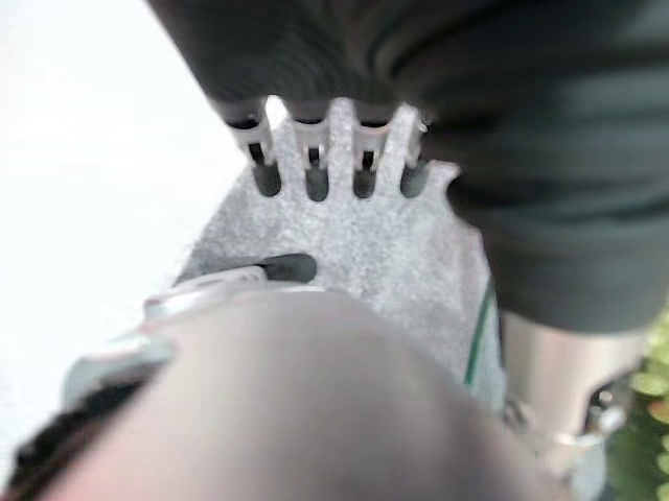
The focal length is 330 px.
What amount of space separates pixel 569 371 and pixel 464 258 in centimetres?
67.9

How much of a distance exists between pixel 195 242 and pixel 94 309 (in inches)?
8.61

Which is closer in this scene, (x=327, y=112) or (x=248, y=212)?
(x=327, y=112)

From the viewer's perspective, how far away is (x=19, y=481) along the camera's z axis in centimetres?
11.6

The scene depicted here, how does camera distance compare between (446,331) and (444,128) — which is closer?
(444,128)

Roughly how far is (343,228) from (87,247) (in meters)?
0.482

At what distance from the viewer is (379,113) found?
0.100m

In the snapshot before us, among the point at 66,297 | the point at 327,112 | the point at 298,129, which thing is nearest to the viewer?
the point at 327,112

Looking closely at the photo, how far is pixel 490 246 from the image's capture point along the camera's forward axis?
0.065m

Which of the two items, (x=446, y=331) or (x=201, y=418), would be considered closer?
(x=201, y=418)

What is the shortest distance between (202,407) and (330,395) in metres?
0.051

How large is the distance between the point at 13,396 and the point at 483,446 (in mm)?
807

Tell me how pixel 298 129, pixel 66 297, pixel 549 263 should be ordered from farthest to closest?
pixel 66 297 > pixel 298 129 > pixel 549 263

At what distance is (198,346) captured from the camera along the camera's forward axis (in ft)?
0.544

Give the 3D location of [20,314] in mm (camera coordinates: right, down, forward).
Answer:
(-582, 85, 583)

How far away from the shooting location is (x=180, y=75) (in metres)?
0.641

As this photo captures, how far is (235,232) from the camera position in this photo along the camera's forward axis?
25.05 inches

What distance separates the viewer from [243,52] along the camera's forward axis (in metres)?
0.065

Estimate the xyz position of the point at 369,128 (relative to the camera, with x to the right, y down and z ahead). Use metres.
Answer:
(0.010, -0.051, 0.120)

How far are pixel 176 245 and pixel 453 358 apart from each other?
24.12 inches

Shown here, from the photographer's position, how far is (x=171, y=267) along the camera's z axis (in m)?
0.618

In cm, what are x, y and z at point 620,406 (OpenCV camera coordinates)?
(7.5, 3.7, 8.7)

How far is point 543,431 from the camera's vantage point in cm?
10.5
